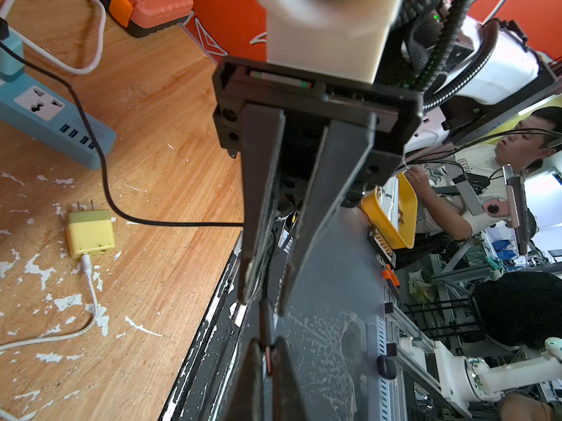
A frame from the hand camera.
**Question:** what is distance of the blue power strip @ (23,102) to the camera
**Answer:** 28 centimeters

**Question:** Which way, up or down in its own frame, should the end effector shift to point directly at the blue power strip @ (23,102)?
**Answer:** Up

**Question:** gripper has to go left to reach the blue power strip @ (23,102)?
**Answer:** Yep

